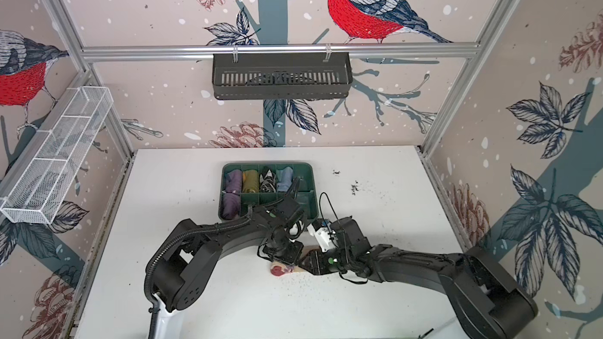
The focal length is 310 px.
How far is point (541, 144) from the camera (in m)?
0.733
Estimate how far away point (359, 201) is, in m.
1.082
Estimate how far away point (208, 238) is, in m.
0.540
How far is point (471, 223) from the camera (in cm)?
100.7
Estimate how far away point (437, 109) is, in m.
1.122
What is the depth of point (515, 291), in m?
0.471
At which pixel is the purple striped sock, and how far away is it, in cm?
(230, 202), 98.0 cm
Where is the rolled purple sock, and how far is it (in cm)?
(233, 179), 106.0 cm
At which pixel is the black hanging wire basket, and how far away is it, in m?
(326, 79), 0.944 m
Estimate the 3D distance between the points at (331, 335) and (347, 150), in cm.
67.6
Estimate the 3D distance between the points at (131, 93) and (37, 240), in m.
0.545
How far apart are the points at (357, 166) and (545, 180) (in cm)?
54.6
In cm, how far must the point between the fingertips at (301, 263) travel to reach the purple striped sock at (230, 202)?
28.2
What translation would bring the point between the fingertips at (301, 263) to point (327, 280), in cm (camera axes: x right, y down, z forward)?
7.5, 4.6, -0.4
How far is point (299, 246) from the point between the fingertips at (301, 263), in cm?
9.7
